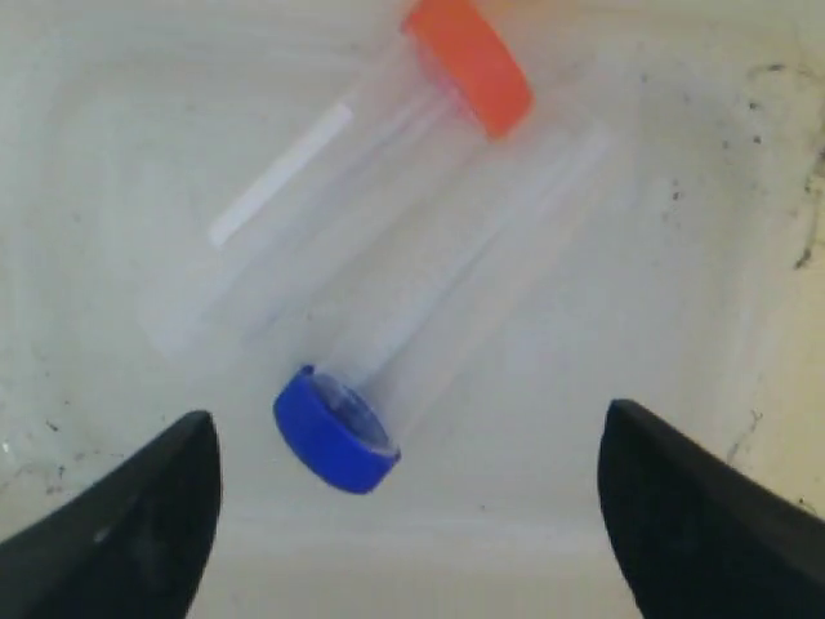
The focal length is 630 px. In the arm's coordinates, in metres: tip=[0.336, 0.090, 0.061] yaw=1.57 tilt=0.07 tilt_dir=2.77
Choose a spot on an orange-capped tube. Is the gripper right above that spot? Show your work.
Orange-capped tube: at (387, 142)
Spot straight below the gripper: (401, 338)
Offset right in the image ≈ -0.005 m
Offset up in the image ≈ 0.053 m
Image right, in the arm's axes = (cos(yaw), sin(yaw)) = (cos(1.57), sin(1.57)) = (0.001, 1.000)
Image up, in the arm's axes = (-sin(yaw), cos(yaw)) = (-1.000, 0.001)
Move = offset right × image right + offset up × image up = -0.005 × (0.001, 1.000) + 0.053 × (-1.000, 0.001) = (-0.053, -0.005) m
Goal = tip + move = (0.336, 0.090) + (-0.053, -0.005) = (0.283, 0.085) m
Length of the move = √((-0.053)² + (-0.005)²) = 0.053 m
Lined up (within 0.02 m)? 0.053 ≥ 0.02, so no
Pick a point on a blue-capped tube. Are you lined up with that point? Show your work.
Blue-capped tube: at (427, 335)
Spot straight below the gripper: (401, 338)
Offset right in the image ≈ 0.007 m
Offset up in the image ≈ 0.001 m
Image right, in the arm's axes = (cos(yaw), sin(yaw)) = (cos(1.57), sin(1.57)) = (0.001, 1.000)
Image up, in the arm's axes = (-sin(yaw), cos(yaw)) = (-1.000, 0.001)
Move = offset right × image right + offset up × image up = 0.007 × (0.001, 1.000) + 0.001 × (-1.000, 0.001) = (-0.001, 0.007) m
Goal = tip + move = (0.336, 0.090) + (-0.001, 0.007) = (0.335, 0.097) m
Length of the move = √((-0.001)² + 0.007²) = 0.007 m
Lined up (within 0.02 m)? 0.007 < 0.02, so yes
